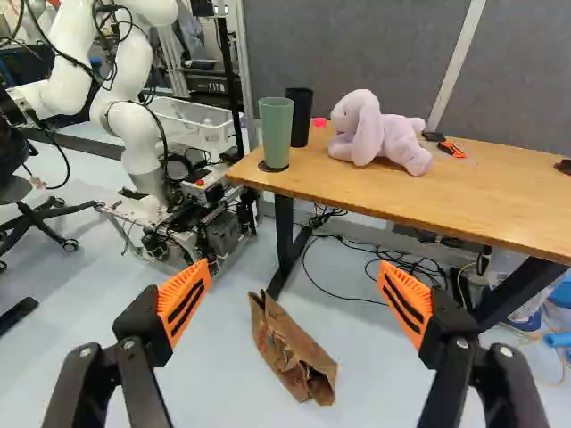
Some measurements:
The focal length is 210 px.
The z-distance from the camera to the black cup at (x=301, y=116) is 648mm.
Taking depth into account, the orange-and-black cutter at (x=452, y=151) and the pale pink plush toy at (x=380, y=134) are 328mm apart.
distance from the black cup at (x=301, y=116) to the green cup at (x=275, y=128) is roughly 165mm
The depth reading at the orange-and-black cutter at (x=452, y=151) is 698mm.
